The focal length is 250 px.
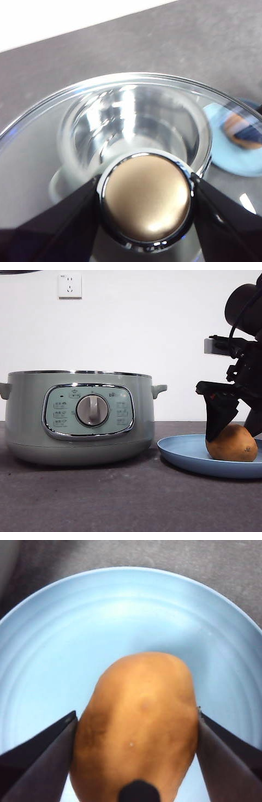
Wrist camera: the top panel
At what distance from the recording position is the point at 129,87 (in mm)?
209

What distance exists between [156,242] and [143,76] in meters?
0.139

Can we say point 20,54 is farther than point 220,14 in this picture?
No

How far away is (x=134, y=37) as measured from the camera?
0.774 m

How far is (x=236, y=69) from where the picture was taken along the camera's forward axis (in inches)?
26.59

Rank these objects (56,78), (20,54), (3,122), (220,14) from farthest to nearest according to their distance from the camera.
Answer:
(220,14)
(20,54)
(56,78)
(3,122)

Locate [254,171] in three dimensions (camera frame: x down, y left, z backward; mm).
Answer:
(81, -246, -482)

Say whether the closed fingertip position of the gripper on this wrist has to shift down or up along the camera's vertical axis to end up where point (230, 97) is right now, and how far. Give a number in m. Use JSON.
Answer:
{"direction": "up", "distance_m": 0.053}

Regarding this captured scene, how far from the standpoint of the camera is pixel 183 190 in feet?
0.345

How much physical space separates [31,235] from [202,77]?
0.656m

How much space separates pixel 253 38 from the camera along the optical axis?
29.88 inches

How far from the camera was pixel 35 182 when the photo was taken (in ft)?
1.644

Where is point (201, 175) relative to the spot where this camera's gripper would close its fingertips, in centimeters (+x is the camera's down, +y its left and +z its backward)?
(3.3, -8.7, -19.5)

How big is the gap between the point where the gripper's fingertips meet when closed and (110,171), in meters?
0.029

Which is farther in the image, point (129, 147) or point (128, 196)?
point (129, 147)

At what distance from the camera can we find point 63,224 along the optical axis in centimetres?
8.3

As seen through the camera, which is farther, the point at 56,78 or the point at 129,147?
the point at 56,78

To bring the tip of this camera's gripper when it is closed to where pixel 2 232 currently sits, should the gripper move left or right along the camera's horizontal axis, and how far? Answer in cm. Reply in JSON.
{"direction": "left", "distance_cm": 3.7}

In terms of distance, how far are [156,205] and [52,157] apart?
1.550 ft

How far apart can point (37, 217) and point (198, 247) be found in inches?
3.31

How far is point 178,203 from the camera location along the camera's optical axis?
10.2cm

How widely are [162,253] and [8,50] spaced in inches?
30.86

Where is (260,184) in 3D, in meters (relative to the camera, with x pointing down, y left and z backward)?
(0.104, -0.253, -0.471)

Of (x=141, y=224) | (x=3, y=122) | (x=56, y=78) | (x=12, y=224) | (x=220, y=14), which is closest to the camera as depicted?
(x=141, y=224)

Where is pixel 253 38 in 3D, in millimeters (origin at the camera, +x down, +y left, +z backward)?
(-290, -383, -759)

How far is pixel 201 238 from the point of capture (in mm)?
106

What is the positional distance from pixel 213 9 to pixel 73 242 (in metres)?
0.956
